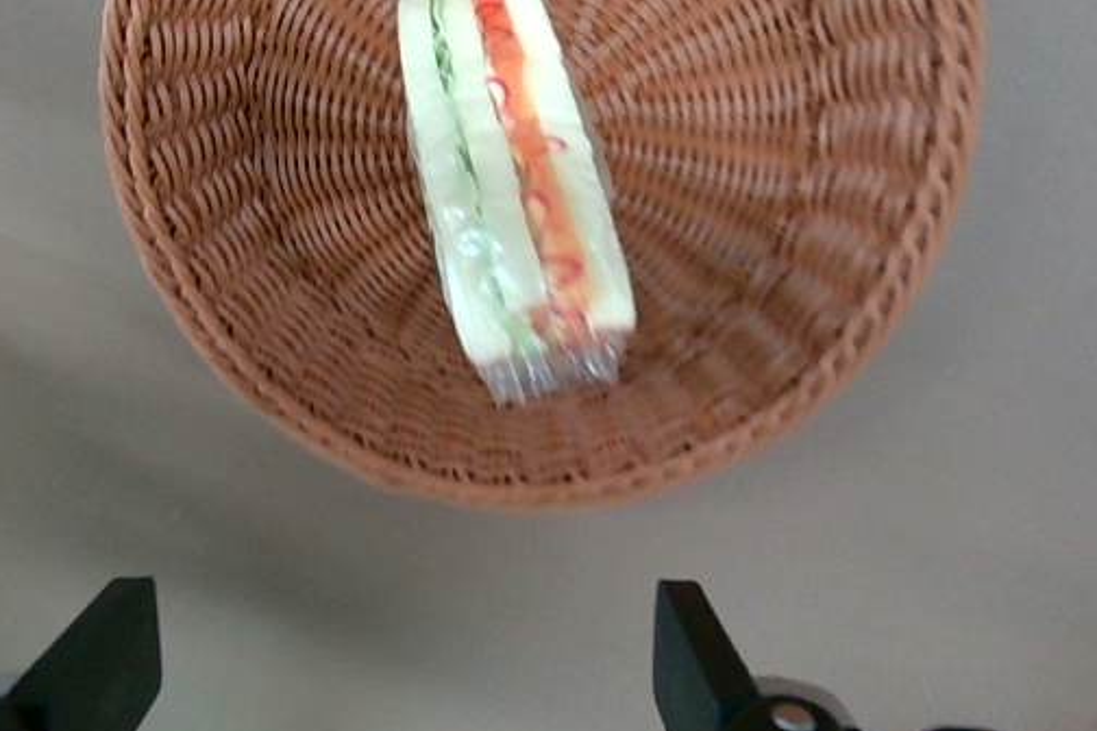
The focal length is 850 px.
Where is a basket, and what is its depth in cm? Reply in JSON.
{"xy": [231, 314], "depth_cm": 32.6}
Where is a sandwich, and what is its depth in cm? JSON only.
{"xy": [510, 172], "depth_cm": 24.6}
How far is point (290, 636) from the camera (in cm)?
44.3
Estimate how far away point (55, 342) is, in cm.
39.2
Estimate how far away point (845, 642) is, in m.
0.412
